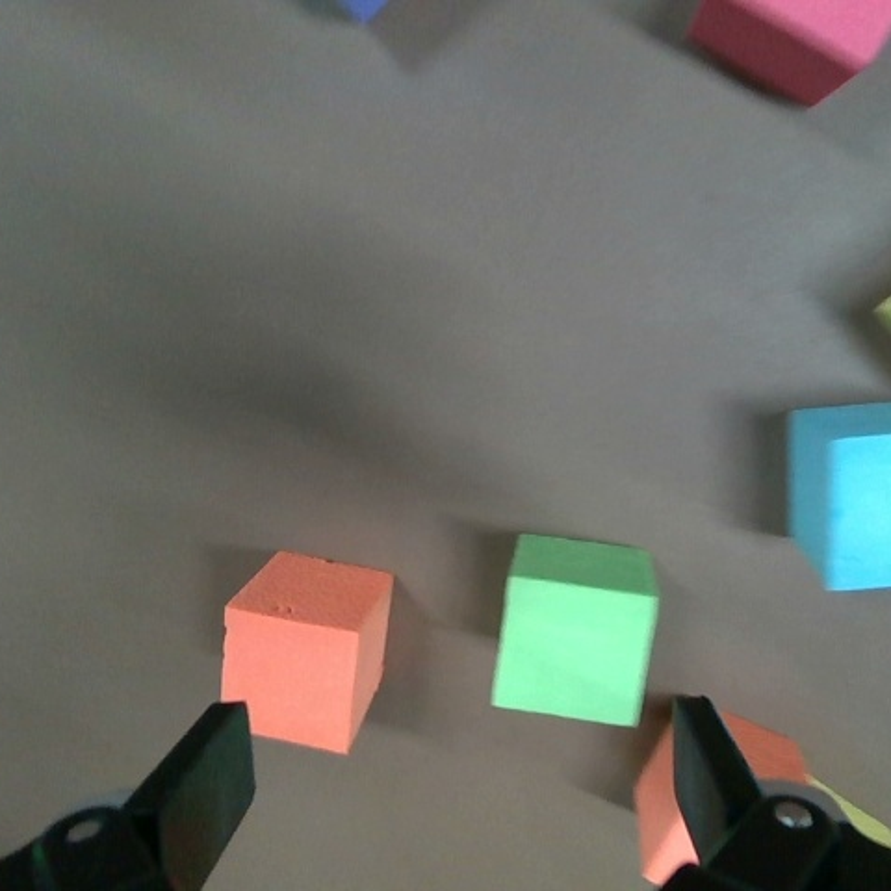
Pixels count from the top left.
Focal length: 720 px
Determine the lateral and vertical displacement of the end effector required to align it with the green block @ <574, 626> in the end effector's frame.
Right 37 millimeters, down 24 millimeters.
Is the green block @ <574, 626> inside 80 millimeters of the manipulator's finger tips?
No.
